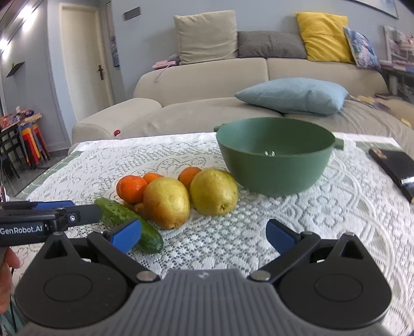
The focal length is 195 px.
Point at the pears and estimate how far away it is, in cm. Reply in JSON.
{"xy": [213, 191], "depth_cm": 23.7}
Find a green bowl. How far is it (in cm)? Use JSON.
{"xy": [275, 161], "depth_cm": 22.0}
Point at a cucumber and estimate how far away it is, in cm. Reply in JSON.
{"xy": [149, 237], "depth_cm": 21.0}
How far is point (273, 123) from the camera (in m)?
0.375
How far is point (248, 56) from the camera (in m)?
1.143
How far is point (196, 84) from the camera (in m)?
1.225
